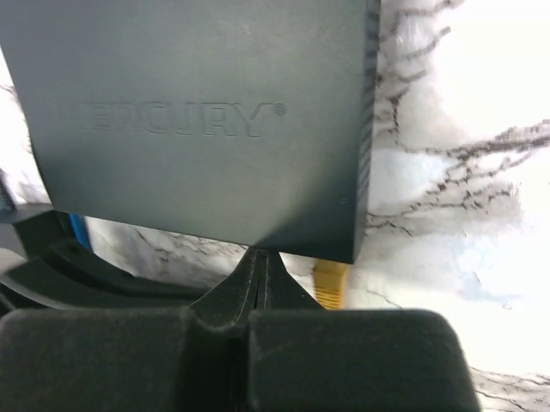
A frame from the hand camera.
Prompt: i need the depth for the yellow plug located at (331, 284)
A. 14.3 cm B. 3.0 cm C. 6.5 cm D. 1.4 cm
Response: A

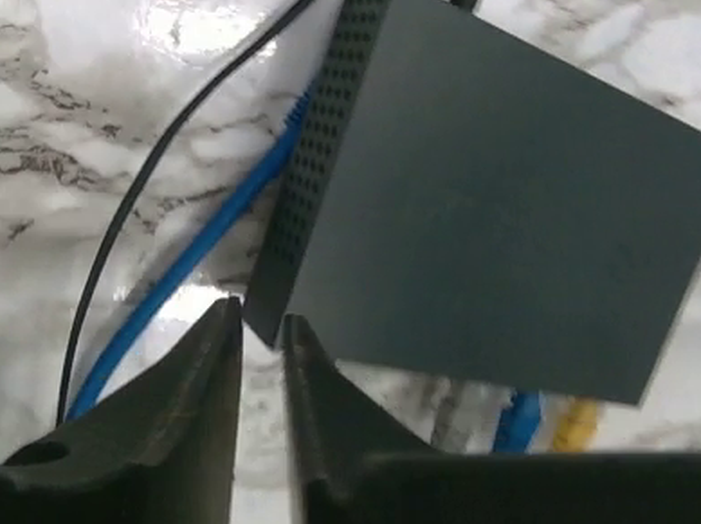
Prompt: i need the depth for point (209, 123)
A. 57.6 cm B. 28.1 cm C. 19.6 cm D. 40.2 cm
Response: C

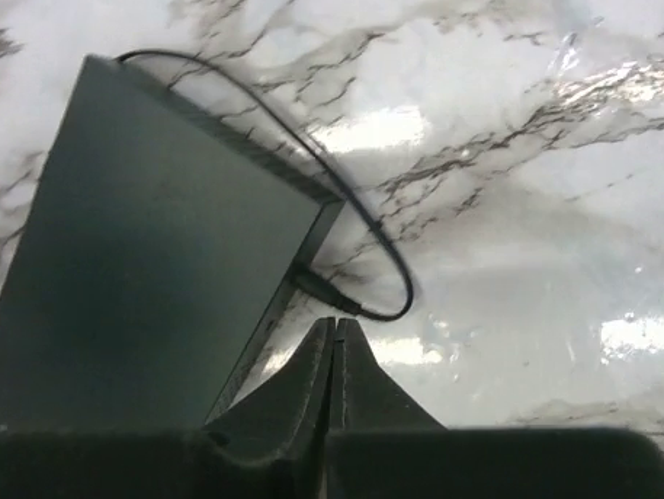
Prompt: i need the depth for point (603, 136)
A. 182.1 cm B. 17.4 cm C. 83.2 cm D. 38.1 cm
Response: B

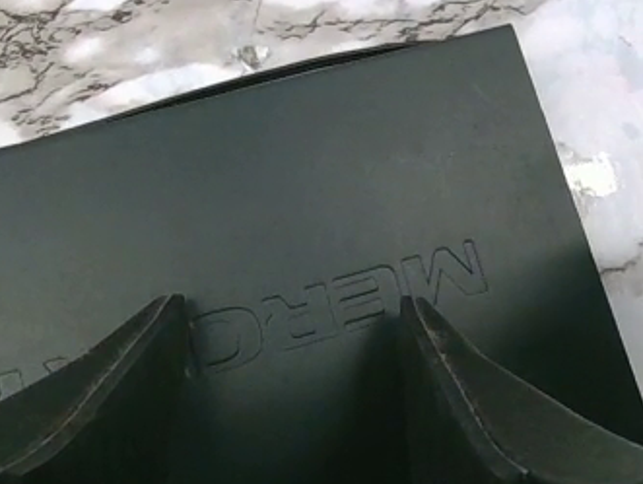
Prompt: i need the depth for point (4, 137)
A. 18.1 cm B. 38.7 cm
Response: A

